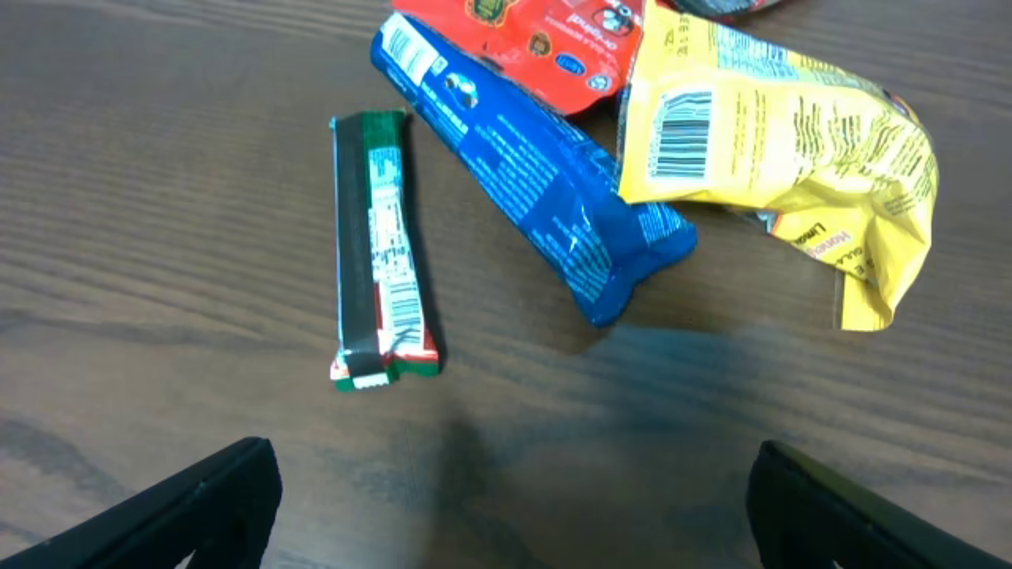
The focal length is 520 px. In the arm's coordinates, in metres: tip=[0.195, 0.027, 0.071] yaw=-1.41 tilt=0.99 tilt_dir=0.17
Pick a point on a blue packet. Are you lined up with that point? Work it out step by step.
Blue packet: at (606, 239)
Spot straight below the gripper: (506, 519)
Offset right in the picture ≈ 0.035 m
Offset up in the picture ≈ 0.090 m
Picture right, in the arm's axes = (cos(yaw), sin(yaw)) = (cos(-1.41), sin(-1.41)) = (0.160, -0.987)
Picture up, in the arm's axes = (-sin(yaw), cos(yaw)) = (0.987, 0.160)
Move = offset right · picture right + offset up · picture up = 0.035 · (0.160, -0.987) + 0.090 · (0.987, 0.160) = (0.094, -0.020) m
Goal = tip + move = (0.195, 0.027) + (0.094, -0.020) = (0.289, 0.007) m
Distance to move = √(0.094² + (-0.020)²) = 0.096 m
Lined up (within 0.02 m)? 0.096 ≥ 0.02, so no
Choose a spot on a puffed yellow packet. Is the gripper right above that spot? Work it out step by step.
Puffed yellow packet: at (764, 133)
Spot straight below the gripper: (506, 519)
Offset right in the picture ≈ 0.089 m
Offset up in the picture ≈ 0.118 m
Picture right, in the arm's axes = (cos(yaw), sin(yaw)) = (cos(-1.41), sin(-1.41)) = (0.160, -0.987)
Picture up, in the arm's axes = (-sin(yaw), cos(yaw)) = (0.987, 0.160)
Move = offset right · picture right + offset up · picture up = 0.089 · (0.160, -0.987) + 0.118 · (0.987, 0.160) = (0.131, -0.069) m
Goal = tip + move = (0.195, 0.027) + (0.131, -0.069) = (0.326, -0.042) m
Distance to move = √(0.131² + (-0.069)²) = 0.148 m
Lined up (within 0.02 m)? 0.148 ≥ 0.02, so no
